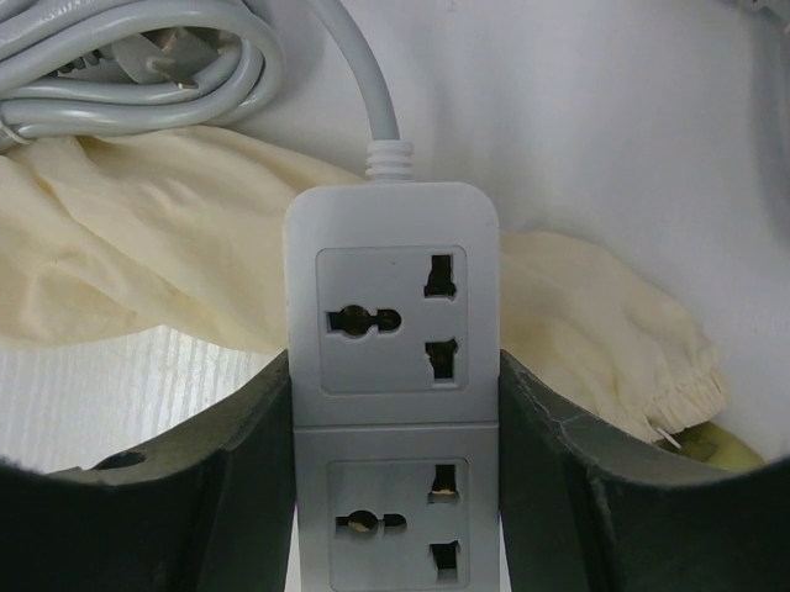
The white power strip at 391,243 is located 0.04m from the end effector's fingertips.
